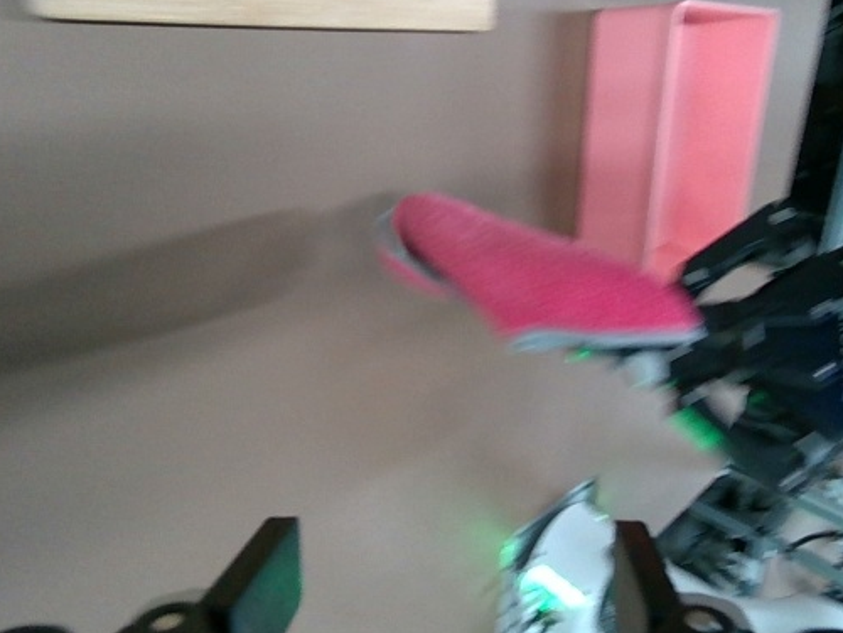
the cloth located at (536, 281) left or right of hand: right
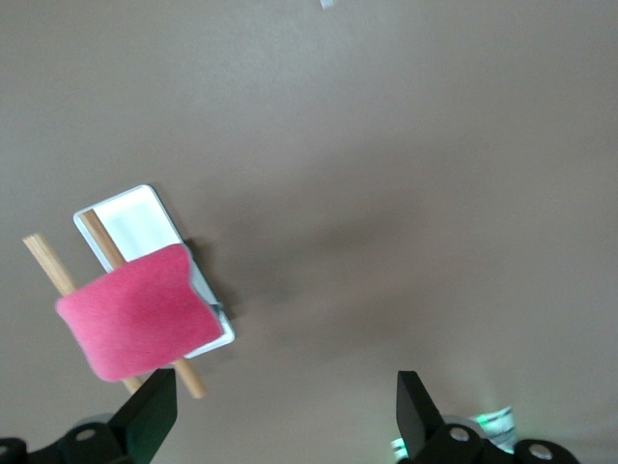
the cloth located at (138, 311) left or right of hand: left
